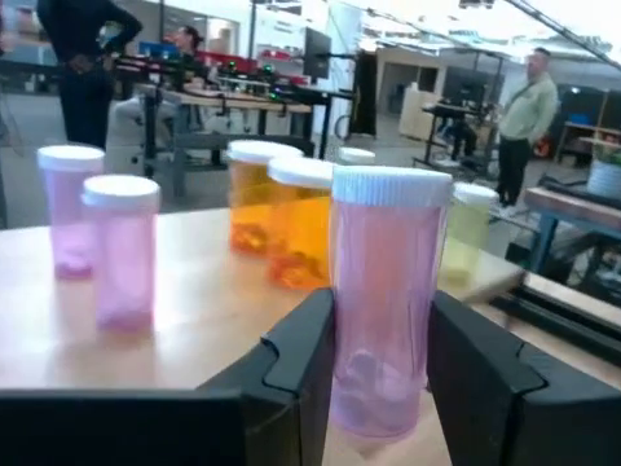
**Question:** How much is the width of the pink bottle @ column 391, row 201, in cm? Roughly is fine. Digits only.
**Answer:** 2

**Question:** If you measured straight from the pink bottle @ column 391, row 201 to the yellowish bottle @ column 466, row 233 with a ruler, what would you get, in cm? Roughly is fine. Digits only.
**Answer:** 19

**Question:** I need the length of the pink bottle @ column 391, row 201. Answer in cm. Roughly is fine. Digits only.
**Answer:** 6

